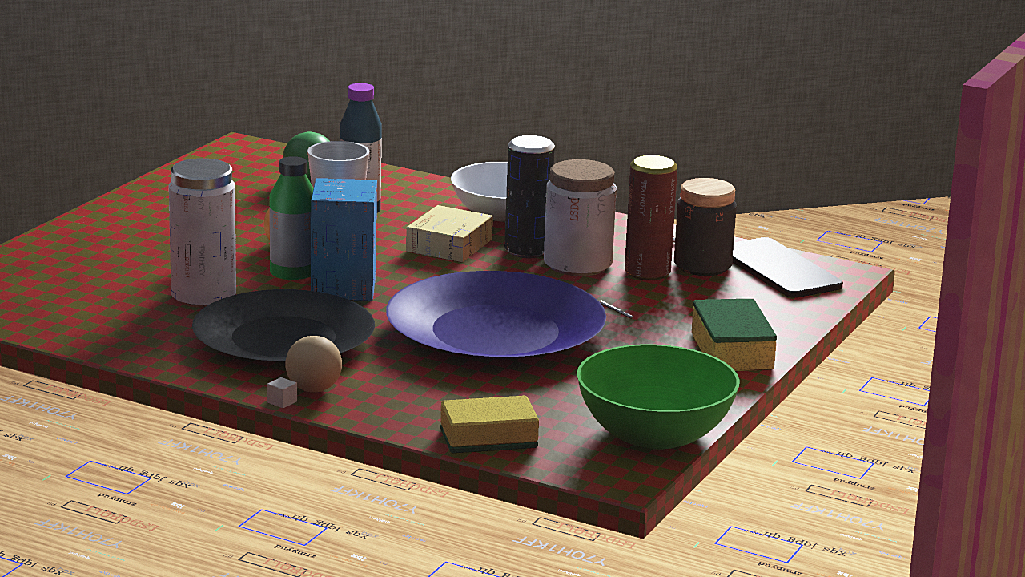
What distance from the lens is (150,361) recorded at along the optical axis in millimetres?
2480

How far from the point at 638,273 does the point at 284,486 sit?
1.68 m

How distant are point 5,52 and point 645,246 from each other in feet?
8.46

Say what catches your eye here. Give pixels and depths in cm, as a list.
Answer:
- jar (580,217): 270.4 cm
- bowl (657,389): 240.8 cm

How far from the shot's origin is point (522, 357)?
2.52 meters

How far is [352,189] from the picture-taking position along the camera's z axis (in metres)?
2.64

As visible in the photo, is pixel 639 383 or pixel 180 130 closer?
pixel 639 383

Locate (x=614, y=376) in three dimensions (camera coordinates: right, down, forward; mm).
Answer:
(102, 87, 2400)

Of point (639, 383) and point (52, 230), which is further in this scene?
point (52, 230)

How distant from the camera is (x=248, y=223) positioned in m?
2.86

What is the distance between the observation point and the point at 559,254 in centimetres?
272.9

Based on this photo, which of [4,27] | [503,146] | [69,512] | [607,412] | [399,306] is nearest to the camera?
[607,412]

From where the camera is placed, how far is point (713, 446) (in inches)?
92.27

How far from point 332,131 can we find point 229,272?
8.688 ft

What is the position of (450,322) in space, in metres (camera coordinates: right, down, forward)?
(-0.067, 0.037, 2.591)

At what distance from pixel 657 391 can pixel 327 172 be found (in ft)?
1.86

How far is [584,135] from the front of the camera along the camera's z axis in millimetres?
5428

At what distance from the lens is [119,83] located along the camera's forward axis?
199.00 inches
